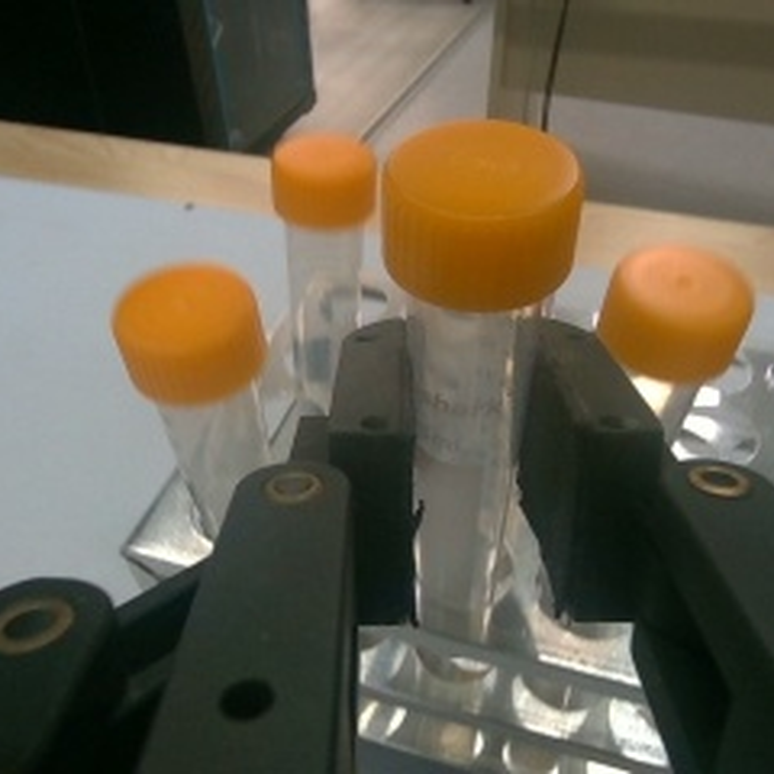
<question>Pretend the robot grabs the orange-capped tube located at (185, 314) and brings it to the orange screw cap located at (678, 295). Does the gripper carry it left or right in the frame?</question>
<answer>right</answer>
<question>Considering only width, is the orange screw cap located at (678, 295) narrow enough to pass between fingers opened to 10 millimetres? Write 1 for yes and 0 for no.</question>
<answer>0</answer>
